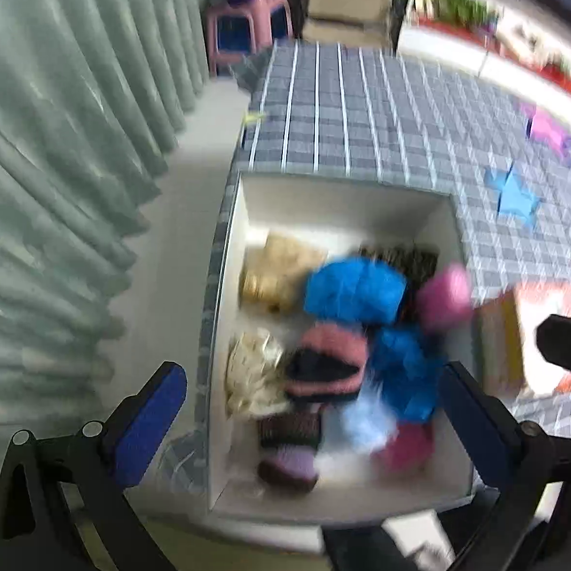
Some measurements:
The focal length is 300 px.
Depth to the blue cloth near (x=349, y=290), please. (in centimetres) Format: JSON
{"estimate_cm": 23.4}
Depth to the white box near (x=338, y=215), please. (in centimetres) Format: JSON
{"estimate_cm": 31.2}
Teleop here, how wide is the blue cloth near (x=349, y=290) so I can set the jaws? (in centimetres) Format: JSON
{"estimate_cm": 5.3}
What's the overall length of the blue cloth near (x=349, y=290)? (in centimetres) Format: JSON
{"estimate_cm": 7.8}
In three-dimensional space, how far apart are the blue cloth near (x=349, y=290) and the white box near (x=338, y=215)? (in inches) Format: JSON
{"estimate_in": 4.3}
